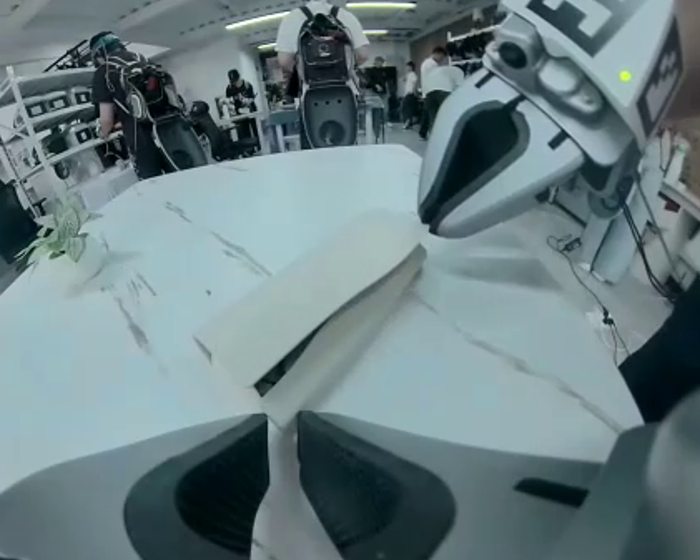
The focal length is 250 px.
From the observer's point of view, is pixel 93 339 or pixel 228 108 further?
pixel 228 108

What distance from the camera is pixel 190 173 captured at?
0.494 m

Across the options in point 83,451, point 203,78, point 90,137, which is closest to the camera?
point 83,451

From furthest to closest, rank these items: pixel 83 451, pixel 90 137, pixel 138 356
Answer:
pixel 90 137 → pixel 138 356 → pixel 83 451

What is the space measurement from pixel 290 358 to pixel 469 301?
0.130m

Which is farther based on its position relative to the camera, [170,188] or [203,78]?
[203,78]

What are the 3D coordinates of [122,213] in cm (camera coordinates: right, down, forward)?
(-41.7, -13.8, 33.9)

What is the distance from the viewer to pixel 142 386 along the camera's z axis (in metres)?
0.112

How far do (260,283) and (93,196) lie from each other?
7.696 ft

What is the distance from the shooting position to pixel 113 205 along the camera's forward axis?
38.8 cm

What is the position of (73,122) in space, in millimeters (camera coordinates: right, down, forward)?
(-2983, -1986, 1492)

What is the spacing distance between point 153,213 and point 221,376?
1.170 ft

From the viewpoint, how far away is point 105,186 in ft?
4.045

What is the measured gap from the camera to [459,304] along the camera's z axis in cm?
17.6

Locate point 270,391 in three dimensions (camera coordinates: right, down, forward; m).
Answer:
(-0.040, 0.059, 0.120)

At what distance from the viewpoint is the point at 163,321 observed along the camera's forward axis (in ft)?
0.503

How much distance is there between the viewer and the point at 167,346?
0.137 meters

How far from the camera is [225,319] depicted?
0.474 feet

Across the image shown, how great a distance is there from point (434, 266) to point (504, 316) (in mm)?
66

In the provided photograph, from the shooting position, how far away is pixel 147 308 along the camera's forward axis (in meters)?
0.164

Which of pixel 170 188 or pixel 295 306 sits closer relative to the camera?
pixel 295 306

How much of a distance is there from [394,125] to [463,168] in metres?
6.368

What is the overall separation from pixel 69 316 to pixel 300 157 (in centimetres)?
50.4
